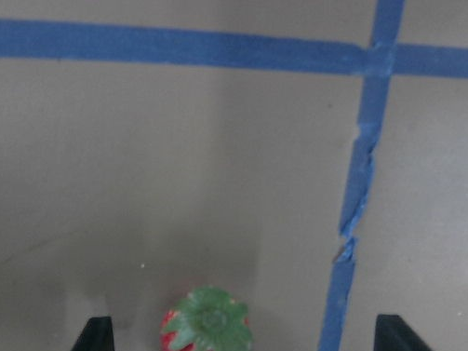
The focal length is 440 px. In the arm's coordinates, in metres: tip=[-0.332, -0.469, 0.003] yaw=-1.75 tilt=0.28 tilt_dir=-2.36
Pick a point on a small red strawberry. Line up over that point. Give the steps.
Small red strawberry: pixel (205, 332)
Going straight down, the gripper lands at: (242, 327)
Offset right in the image ≈ -0.017 m
Offset up in the image ≈ 0.012 m
Image right, in the arm's axes = (cos(yaw), sin(yaw)) = (cos(-1.75), sin(-1.75)) = (-0.178, -0.984)
Image up, in the arm's axes = (-sin(yaw), cos(yaw)) = (0.984, -0.178)
Move = offset right × image right + offset up × image up = -0.017 × (-0.178, -0.984) + 0.012 × (0.984, -0.178) = (0.015, 0.015) m
Goal = tip + move = (-0.332, -0.469) + (0.015, 0.015) = (-0.317, -0.454) m
Distance to move = √(0.015² + 0.015²) = 0.021 m
Lined up before the move (within 0.02 m)? 0.021 ≥ 0.02, so no
